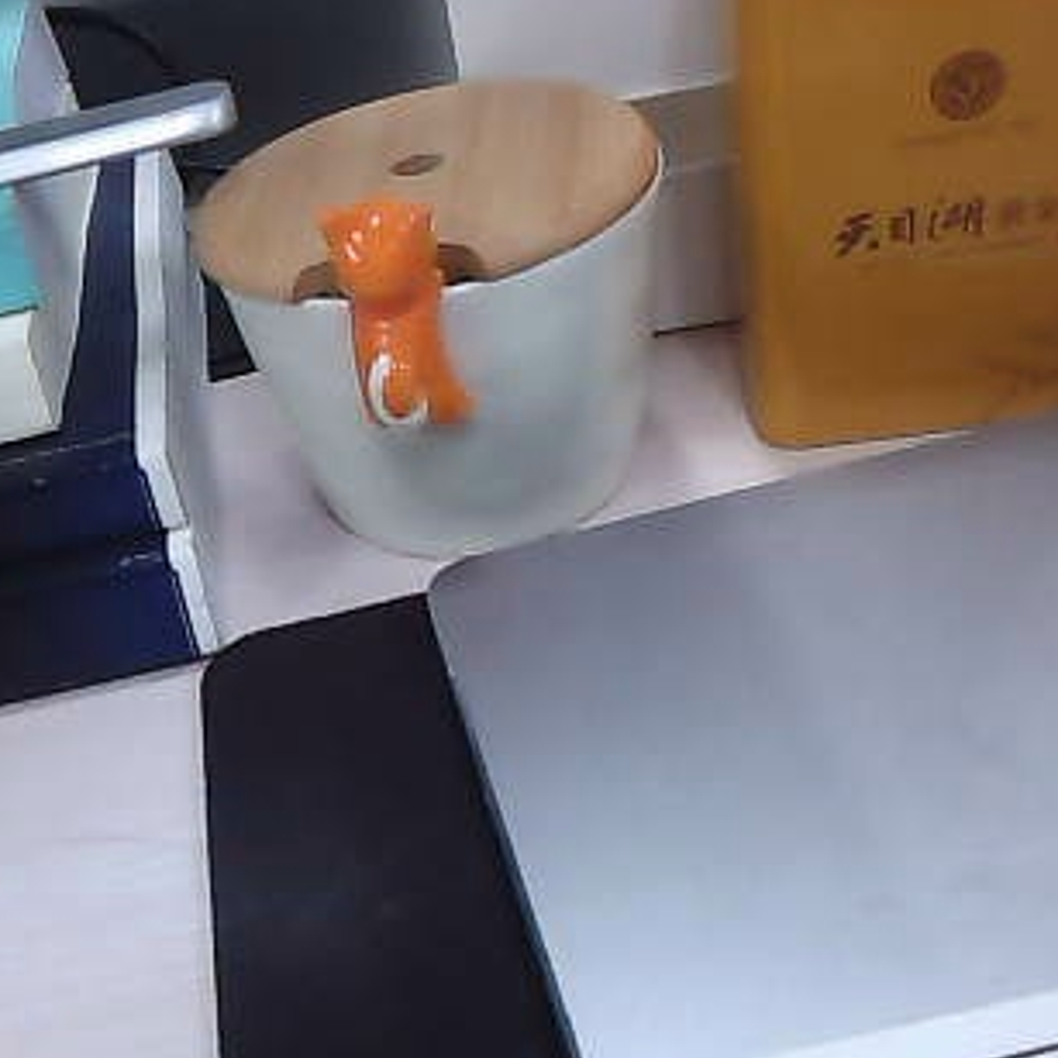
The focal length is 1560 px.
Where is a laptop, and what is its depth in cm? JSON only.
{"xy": [921, 728], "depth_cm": 26.0}
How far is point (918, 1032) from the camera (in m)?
0.216
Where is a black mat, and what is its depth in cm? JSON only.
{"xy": [370, 1039], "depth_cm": 25.6}
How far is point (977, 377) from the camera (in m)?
0.356
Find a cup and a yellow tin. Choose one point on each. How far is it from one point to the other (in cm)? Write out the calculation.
Cup: pixel (439, 336), depth ≈ 31.1 cm
Yellow tin: pixel (945, 91), depth ≈ 31.9 cm
Offset in the image plane ≈ 11.5 cm
Depth offset = 31.9 − 31.1 = 0.8 cm
Total distance = √(offset in the image plane² + depth offset²) = √(11.5² + 0.8²) = 11.5 cm
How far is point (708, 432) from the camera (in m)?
0.386
